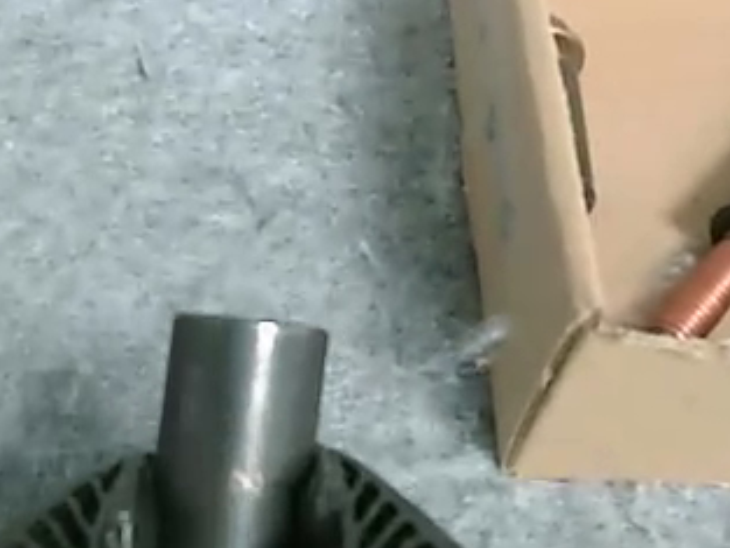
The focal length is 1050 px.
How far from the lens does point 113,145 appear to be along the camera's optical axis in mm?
224

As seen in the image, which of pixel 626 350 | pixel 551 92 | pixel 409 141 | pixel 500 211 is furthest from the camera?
pixel 409 141

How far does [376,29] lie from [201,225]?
2.94 inches

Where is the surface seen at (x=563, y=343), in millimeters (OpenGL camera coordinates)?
(28, -10, -154)

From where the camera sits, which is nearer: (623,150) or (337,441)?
(337,441)

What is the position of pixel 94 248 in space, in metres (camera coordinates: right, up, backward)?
(-0.054, 0.005, -0.207)

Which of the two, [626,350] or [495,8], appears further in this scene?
[495,8]

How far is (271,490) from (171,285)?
88mm

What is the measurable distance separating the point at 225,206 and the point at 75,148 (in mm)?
36

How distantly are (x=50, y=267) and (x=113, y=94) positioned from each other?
5.0cm

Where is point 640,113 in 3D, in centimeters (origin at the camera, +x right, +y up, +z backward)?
(6.2, 3.6, -24.6)

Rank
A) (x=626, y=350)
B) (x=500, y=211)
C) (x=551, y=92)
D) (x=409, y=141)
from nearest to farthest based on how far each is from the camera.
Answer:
(x=626, y=350), (x=551, y=92), (x=500, y=211), (x=409, y=141)

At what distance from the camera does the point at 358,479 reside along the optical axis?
0.404 ft

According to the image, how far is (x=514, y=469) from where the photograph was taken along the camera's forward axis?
7.31 inches

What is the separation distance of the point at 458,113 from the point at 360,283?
0.181 feet

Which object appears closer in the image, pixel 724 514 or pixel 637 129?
pixel 724 514

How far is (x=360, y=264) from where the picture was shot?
212 mm

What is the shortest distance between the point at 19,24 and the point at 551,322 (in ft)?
0.503

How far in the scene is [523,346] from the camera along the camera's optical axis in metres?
0.174

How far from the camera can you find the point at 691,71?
0.841ft

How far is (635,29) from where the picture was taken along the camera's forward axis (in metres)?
0.263

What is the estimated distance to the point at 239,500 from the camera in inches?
4.76

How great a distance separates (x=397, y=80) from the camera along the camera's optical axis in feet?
0.808
